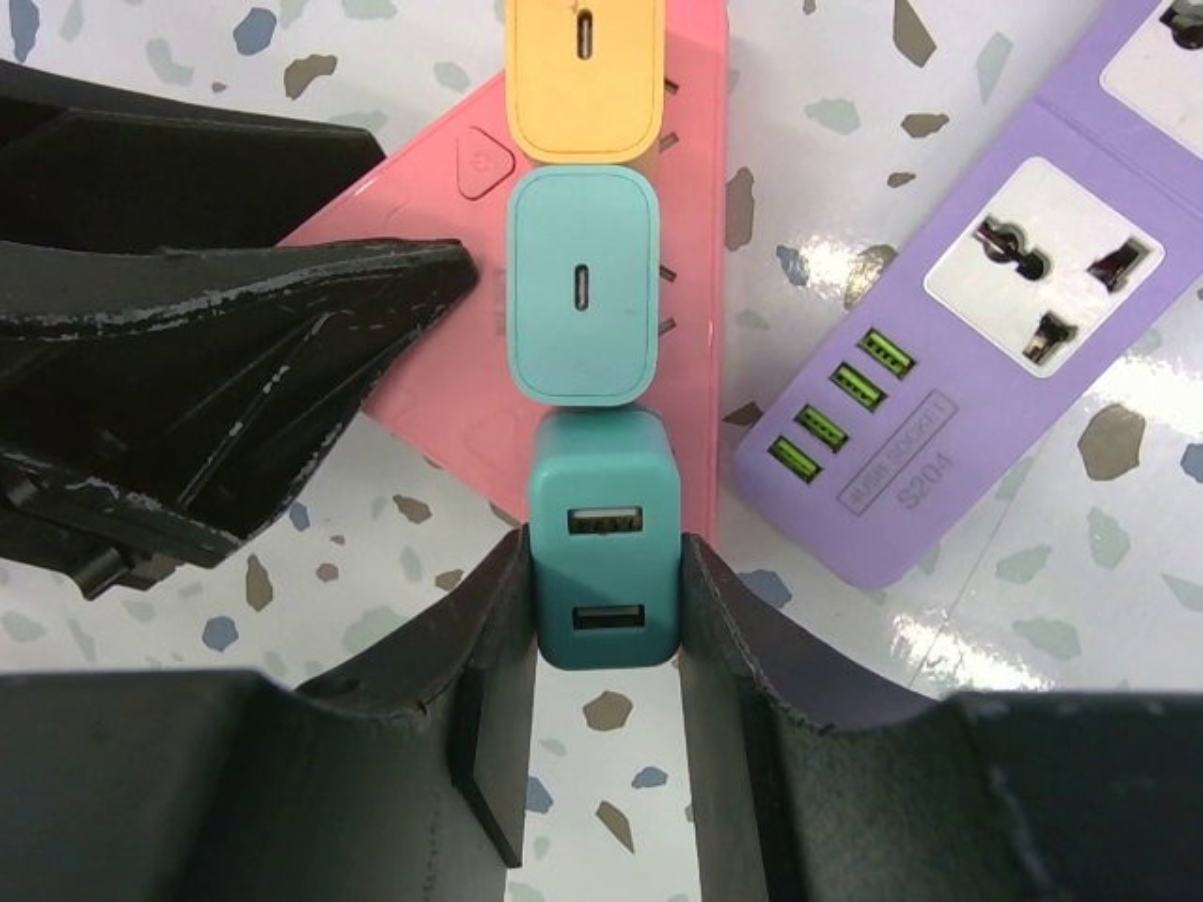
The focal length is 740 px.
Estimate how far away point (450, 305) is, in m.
0.170
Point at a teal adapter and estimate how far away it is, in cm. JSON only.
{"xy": [604, 478], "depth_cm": 12.2}
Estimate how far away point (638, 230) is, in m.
0.131
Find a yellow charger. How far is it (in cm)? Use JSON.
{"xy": [587, 57], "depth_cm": 12.6}
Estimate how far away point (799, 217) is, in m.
0.192
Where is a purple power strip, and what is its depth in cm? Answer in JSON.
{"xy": [871, 489], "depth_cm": 16.8}
